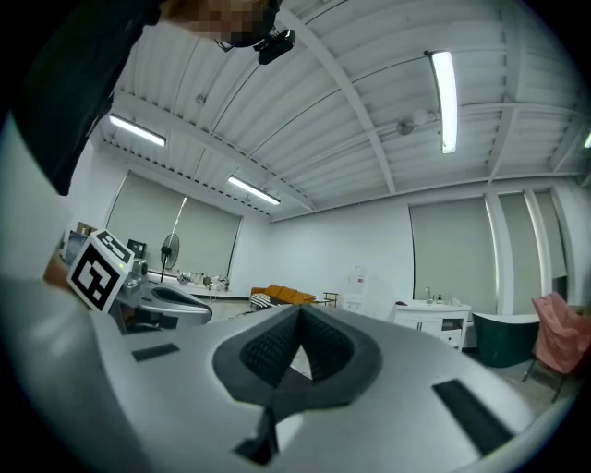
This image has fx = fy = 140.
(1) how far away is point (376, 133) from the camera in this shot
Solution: 1.35 m
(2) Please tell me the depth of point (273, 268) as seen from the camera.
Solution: 4.31 m
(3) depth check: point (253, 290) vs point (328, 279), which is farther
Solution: point (253, 290)
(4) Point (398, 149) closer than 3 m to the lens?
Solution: yes
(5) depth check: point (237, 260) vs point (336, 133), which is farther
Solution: point (237, 260)
